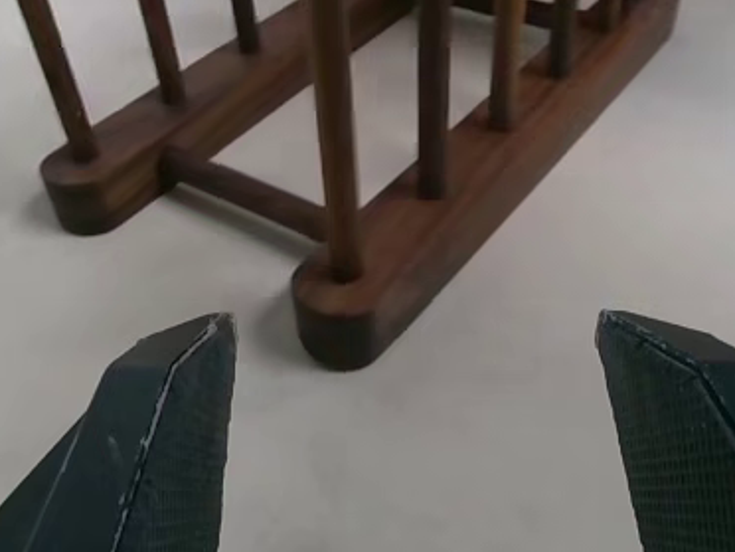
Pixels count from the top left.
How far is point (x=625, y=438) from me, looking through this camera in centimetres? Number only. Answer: 10.0
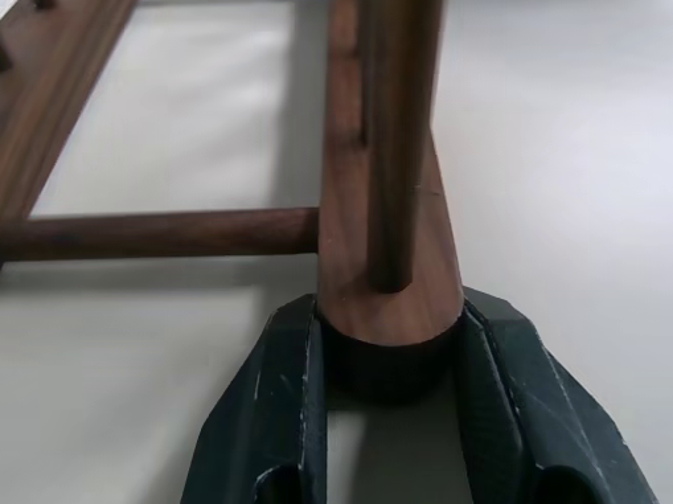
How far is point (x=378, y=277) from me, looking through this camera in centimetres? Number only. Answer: 8.2
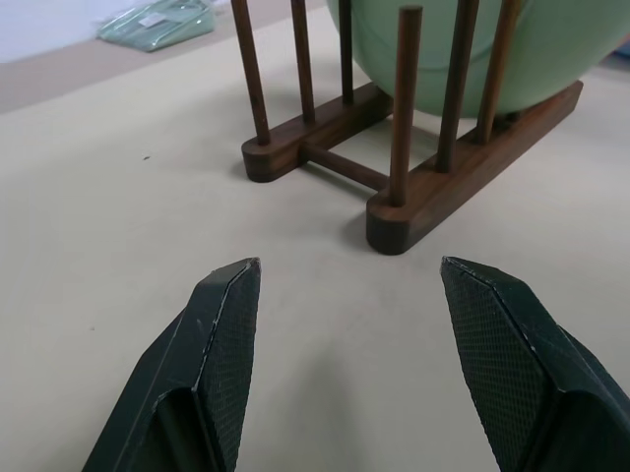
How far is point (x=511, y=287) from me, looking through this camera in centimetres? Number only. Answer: 7.7
